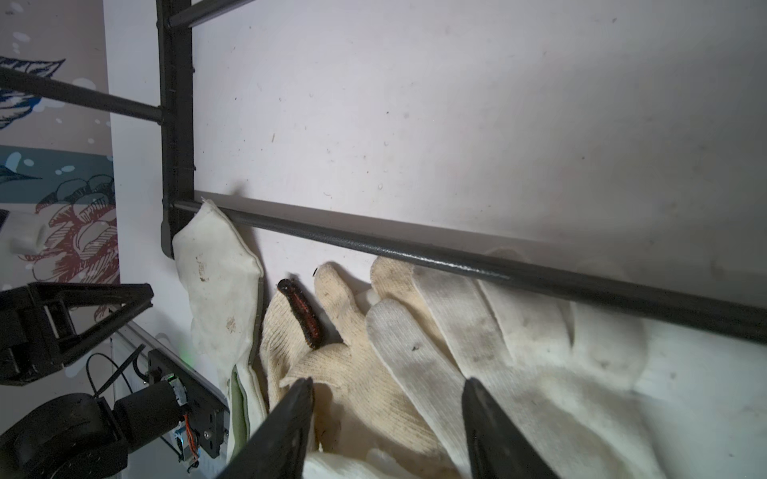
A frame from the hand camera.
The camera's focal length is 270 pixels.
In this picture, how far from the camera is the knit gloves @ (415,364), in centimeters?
16
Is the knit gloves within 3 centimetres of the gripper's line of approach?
no
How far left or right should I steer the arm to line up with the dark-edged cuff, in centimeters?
7 to the left
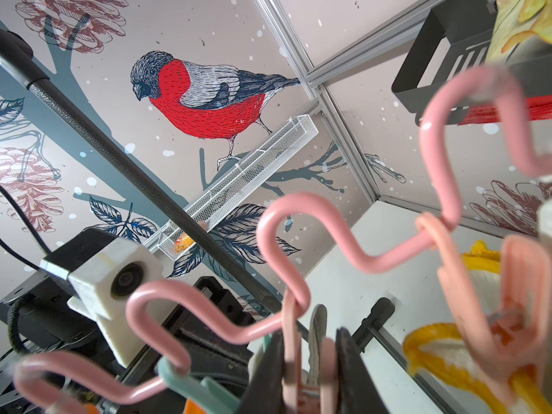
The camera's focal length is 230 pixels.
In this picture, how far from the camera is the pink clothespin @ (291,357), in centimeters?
7
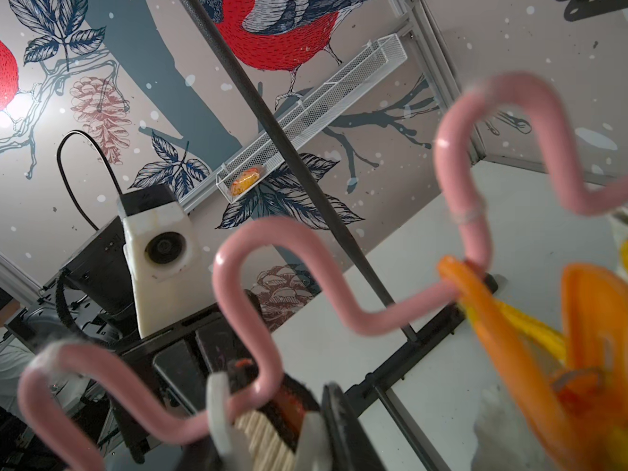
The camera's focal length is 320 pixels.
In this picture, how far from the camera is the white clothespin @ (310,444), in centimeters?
7
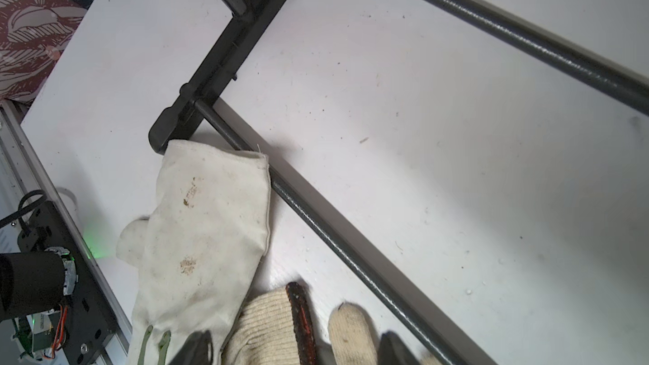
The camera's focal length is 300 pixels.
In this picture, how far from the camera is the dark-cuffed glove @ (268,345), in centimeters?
24
